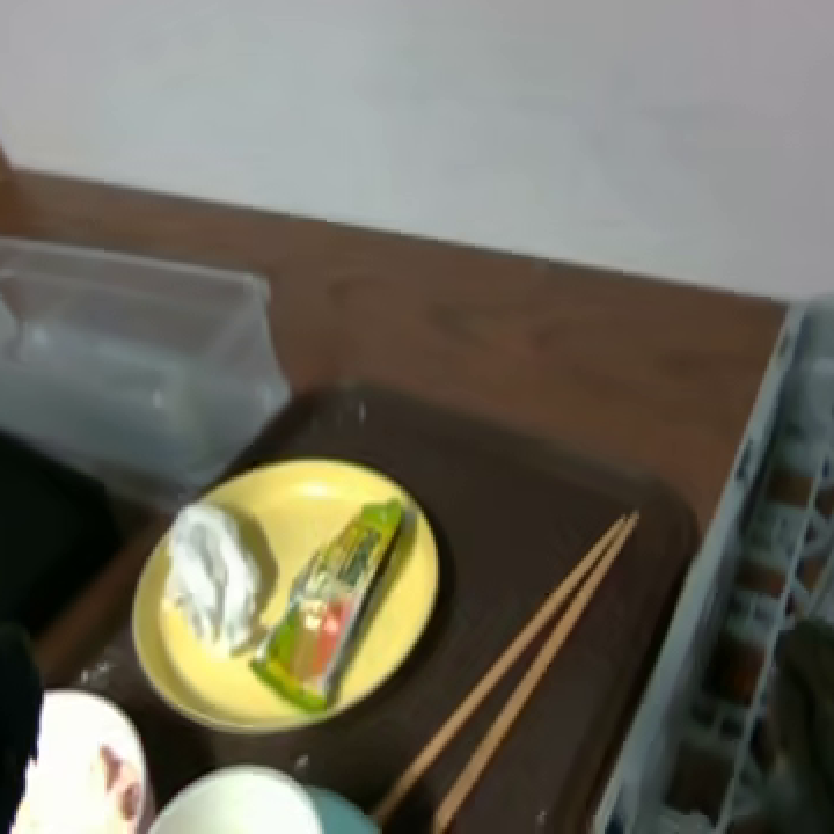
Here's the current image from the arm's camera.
**Relative to the TCP, is the white tissue off to the right?
(1) No
(2) Yes**
1

**Relative to the TCP, is the yellow plate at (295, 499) off to the right?
(1) Yes
(2) No**
2

**Give the depth of the yellow plate relative to the camera.
(1) 20.3 inches
(2) 9.6 inches
(3) 14.0 inches**
1

**How far must the end effector move forward until its tips are level with the white tissue?
(1) 8.3 inches
(2) 12.1 inches**
2

